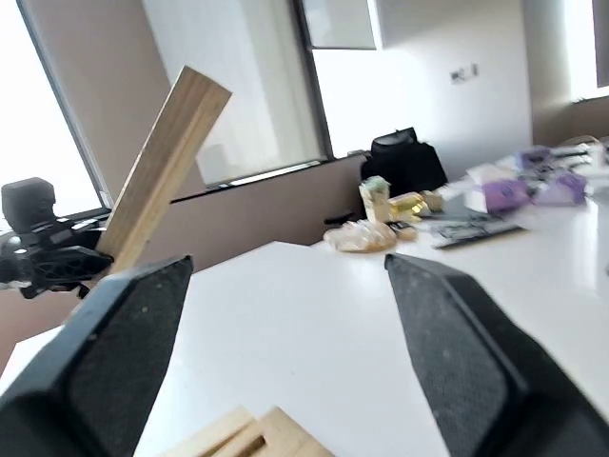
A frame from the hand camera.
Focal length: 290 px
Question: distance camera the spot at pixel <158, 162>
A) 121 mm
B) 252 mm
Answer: B) 252 mm

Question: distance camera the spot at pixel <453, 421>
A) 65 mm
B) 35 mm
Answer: A) 65 mm

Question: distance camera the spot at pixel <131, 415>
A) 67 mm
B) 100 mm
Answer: A) 67 mm

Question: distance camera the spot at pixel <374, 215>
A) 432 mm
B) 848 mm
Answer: B) 848 mm

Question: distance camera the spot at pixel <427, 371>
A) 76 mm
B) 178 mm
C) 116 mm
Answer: A) 76 mm

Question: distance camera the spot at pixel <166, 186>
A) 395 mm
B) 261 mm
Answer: B) 261 mm

